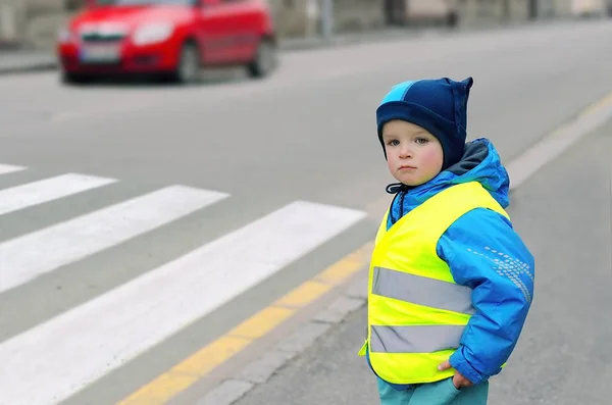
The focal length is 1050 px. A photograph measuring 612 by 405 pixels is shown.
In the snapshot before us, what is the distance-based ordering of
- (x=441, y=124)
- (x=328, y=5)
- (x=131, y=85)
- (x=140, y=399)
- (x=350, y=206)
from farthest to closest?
(x=328, y=5) > (x=131, y=85) > (x=350, y=206) > (x=140, y=399) > (x=441, y=124)

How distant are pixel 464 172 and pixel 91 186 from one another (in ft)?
19.7

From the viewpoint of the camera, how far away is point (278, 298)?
18.8 ft

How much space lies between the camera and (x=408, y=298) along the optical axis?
266 centimetres

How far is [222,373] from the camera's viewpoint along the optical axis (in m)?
4.61

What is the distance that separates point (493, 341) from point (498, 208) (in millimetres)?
358

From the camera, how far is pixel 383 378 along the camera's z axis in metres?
2.77

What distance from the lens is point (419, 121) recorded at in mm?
2633

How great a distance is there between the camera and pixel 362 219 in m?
7.66

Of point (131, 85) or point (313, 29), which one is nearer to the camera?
point (131, 85)

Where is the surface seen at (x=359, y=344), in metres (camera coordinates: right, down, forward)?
(0.25, 0.67, 4.95)

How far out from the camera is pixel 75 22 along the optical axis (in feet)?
54.6

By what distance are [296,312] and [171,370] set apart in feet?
3.21

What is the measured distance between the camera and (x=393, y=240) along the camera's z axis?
106 inches

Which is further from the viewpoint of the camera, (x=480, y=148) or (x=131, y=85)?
(x=131, y=85)

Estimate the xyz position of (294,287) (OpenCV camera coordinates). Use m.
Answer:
(-0.07, 0.48, 5.95)

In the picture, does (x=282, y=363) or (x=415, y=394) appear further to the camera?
(x=282, y=363)

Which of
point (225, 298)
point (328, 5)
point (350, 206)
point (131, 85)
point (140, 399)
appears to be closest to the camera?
point (140, 399)

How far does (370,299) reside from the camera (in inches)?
110

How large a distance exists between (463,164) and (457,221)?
17cm

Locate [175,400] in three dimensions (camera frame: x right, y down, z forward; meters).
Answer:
(-0.54, 0.82, 4.33)

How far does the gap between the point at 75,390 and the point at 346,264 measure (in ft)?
7.77

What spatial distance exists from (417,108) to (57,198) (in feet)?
18.3
